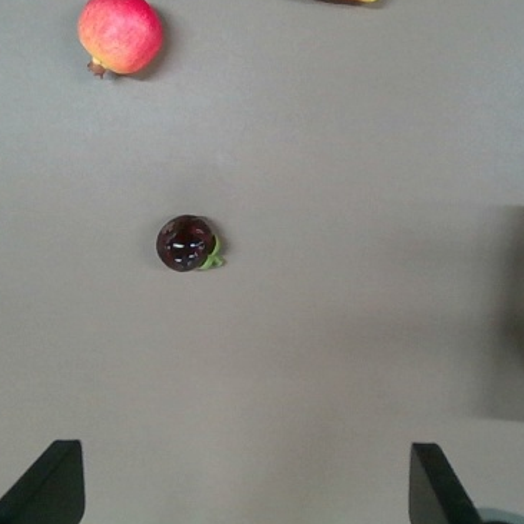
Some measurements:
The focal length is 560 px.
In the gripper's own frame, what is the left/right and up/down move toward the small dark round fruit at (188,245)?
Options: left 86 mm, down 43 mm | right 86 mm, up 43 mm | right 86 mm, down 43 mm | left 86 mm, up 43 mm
left 86 mm, up 43 mm
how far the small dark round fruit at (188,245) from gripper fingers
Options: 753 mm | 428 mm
428 mm
